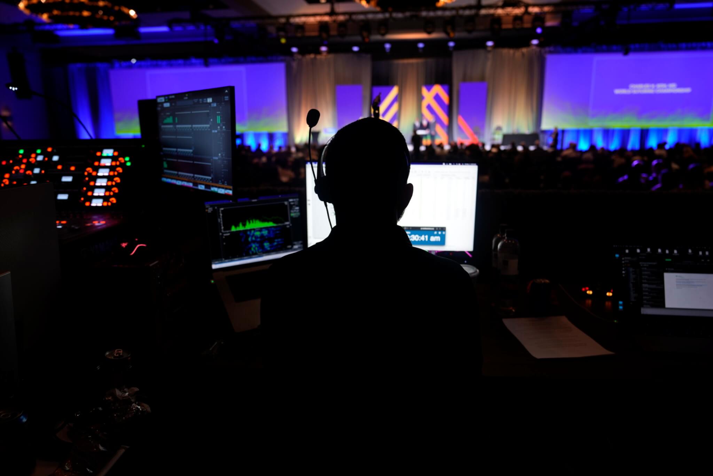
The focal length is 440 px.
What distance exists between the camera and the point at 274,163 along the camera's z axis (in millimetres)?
7684

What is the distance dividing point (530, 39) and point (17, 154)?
37.4ft

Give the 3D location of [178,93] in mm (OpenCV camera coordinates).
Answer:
(-677, -547, 1683)

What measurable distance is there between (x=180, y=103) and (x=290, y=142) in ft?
38.4

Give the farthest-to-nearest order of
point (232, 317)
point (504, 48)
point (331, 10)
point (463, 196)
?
point (504, 48)
point (331, 10)
point (463, 196)
point (232, 317)

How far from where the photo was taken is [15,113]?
11.5 metres

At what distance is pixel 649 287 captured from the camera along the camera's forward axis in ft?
4.91

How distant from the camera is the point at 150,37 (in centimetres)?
1180

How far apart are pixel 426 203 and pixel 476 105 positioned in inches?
457

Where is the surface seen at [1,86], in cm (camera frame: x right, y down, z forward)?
(-900, -383, 1126)

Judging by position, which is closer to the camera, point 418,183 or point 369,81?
point 418,183

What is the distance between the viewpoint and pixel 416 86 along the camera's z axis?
504 inches

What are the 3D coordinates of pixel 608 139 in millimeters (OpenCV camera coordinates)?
(6911, -2704, 12156)

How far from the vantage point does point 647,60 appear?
11258 mm

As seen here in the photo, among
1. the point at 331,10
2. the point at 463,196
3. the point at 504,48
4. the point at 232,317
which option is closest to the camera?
the point at 232,317

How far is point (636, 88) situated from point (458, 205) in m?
12.4

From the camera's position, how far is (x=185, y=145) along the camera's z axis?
1.74 meters

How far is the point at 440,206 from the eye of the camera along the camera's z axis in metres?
1.75

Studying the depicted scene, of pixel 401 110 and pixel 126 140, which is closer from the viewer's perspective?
pixel 126 140

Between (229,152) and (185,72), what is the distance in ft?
42.8

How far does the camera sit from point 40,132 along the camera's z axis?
12.6m

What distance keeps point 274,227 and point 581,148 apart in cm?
1278

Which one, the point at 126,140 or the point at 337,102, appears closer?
the point at 126,140
